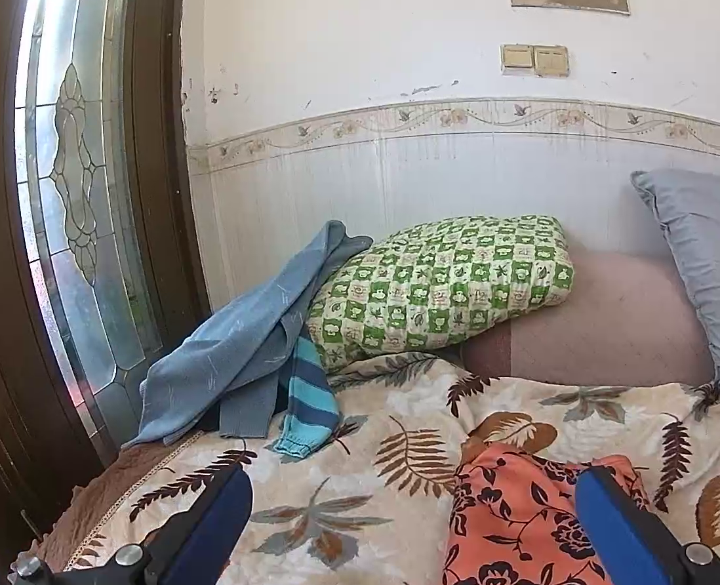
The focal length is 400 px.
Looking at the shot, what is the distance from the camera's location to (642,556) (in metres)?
0.056

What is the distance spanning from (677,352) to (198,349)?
917 millimetres

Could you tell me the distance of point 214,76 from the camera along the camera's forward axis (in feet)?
3.852

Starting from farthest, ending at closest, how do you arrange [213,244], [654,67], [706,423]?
[213,244] > [654,67] > [706,423]

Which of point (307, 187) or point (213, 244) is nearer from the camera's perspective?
point (307, 187)

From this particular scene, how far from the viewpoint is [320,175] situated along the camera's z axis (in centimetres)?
114.9

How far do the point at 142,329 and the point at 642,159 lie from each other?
1448mm

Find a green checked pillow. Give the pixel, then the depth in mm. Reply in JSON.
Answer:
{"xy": [445, 285], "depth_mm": 723}

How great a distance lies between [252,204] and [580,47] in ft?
3.512

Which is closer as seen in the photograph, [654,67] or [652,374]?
[652,374]

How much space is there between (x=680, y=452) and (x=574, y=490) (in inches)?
9.93

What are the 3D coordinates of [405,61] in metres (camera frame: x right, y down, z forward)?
(0.103, -0.641, 0.976)

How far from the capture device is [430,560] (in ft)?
1.191

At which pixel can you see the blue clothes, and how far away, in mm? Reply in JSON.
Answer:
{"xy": [255, 344], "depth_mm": 664}

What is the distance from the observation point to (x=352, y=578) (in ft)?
1.109

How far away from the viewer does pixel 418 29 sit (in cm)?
93.7

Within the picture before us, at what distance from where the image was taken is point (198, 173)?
4.044 feet

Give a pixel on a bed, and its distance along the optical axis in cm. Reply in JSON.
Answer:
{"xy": [307, 534], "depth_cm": 41.0}

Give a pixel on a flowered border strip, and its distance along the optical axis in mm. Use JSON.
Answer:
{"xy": [477, 119], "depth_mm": 953}

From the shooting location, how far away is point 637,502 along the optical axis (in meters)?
0.331

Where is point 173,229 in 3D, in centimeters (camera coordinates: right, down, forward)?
(-59.2, -21.6, 117.3)
